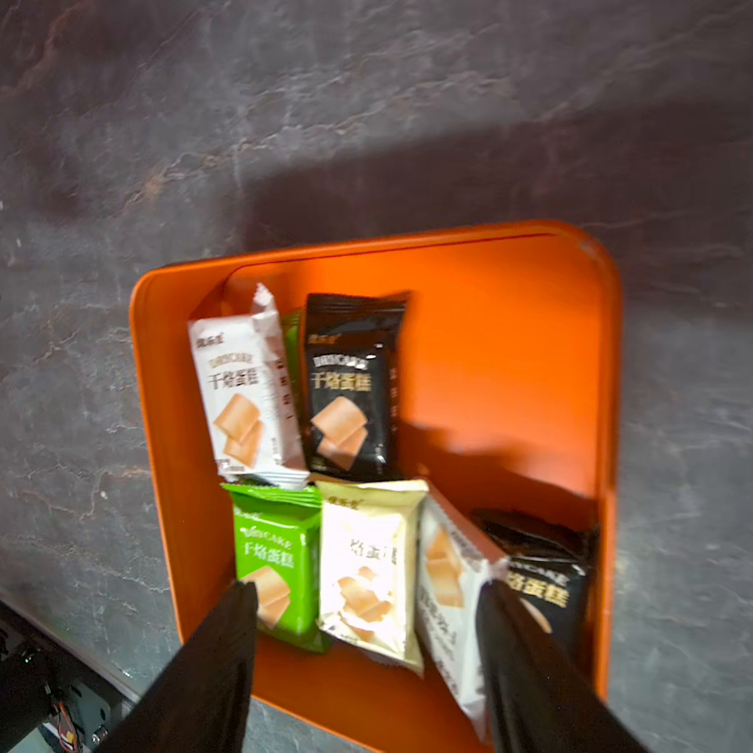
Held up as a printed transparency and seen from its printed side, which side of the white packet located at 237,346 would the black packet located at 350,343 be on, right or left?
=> right
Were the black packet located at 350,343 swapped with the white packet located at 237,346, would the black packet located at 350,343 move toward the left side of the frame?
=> yes
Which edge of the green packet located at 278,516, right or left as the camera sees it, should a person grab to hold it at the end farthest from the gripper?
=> left
